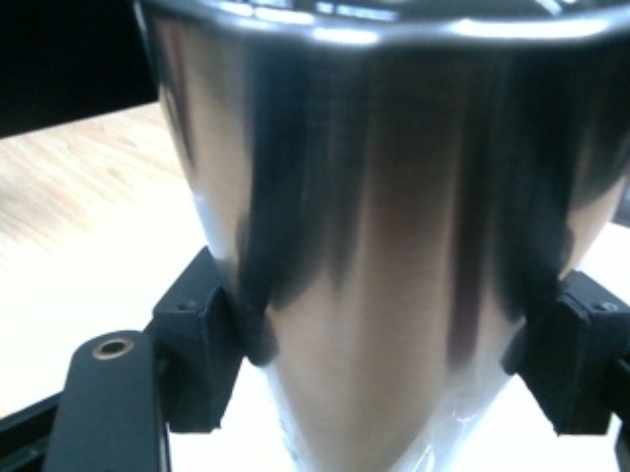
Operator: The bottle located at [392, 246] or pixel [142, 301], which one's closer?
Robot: the bottle located at [392, 246]
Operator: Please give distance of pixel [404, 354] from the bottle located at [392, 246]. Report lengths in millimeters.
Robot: about 20 millimeters
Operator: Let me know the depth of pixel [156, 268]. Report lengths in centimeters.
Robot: about 31.6 centimeters
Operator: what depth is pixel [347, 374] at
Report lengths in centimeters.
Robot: about 6.5 centimeters
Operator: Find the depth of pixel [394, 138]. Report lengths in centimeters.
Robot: about 3.9 centimeters
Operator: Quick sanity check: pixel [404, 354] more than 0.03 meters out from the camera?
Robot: yes
